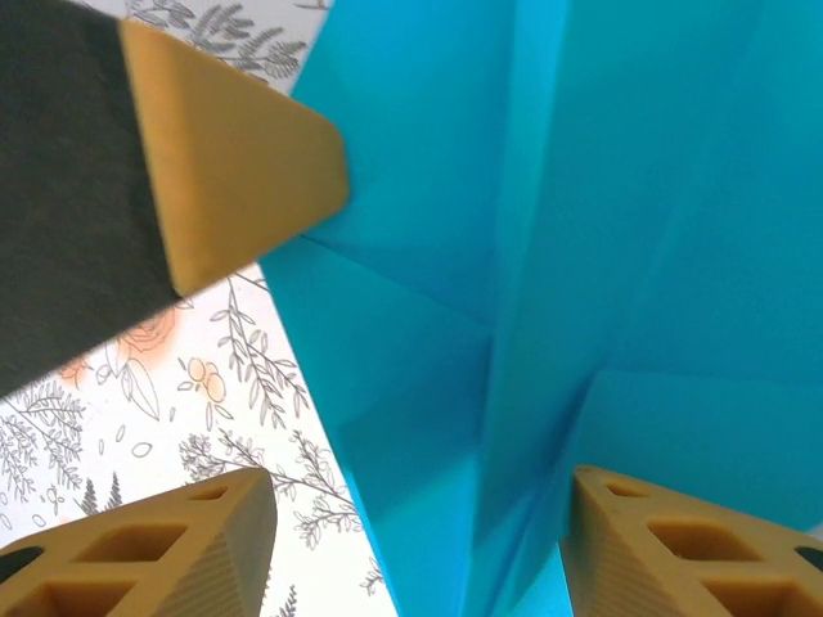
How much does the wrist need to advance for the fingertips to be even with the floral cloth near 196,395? 0.072 m
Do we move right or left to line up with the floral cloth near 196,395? left
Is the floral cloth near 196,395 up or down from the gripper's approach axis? down
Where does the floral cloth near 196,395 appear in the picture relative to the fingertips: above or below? above
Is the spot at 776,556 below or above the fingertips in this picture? below
